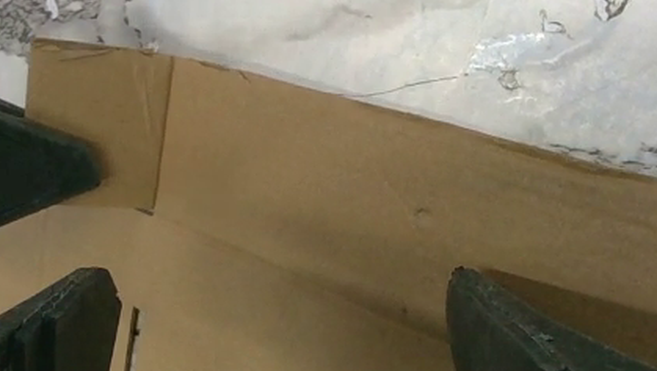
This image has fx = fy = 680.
Find the distance between pixel <319, 102> and the camera. -> around 174 mm
How much farther into the scene does pixel <256, 249> lie than pixel <526, 116>? -> around 40 mm
Could you estimate how much farther pixel <132, 179> is from the camera than pixel <317, 86>? -> around 27 mm
For pixel <309, 302> and pixel <163, 326>, whose distance to the camera is larger? -> pixel <163, 326>
Estimate the real-world distance between pixel <256, 249> and pixel <317, 86>. -> around 47 mm
What's the as-the-crow-flies distance from pixel <309, 302> to pixel <132, 179>? -> around 67 mm
